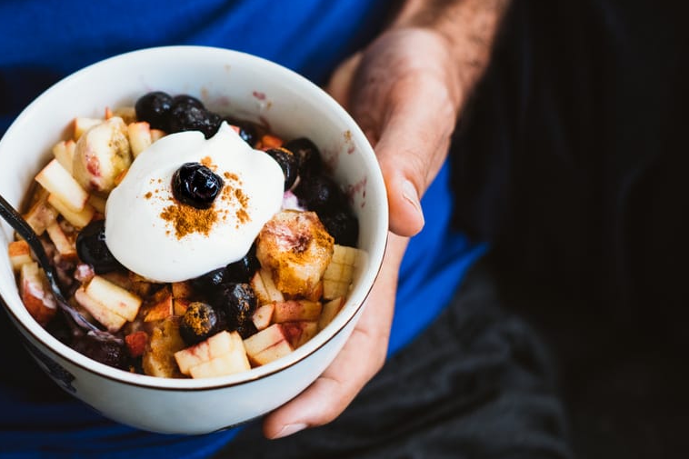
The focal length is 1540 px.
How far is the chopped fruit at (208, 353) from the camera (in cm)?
50.1
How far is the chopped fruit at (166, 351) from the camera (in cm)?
51.1
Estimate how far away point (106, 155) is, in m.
0.539
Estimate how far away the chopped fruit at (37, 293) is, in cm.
52.8
